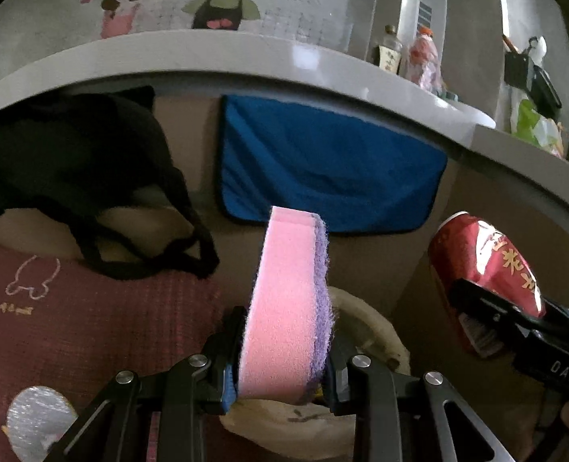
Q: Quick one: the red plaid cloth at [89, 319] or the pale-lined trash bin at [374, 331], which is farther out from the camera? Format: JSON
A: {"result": "pale-lined trash bin"}
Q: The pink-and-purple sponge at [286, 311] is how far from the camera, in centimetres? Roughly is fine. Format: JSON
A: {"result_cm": 8}
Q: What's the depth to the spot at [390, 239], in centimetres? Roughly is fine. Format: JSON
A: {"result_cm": 42}
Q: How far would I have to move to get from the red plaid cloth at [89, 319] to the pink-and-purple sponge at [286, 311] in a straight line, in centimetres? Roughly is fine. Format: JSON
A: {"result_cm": 30}
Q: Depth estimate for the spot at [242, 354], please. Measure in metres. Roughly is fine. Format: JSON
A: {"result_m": 0.07}
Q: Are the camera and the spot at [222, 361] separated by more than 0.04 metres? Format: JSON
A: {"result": true}
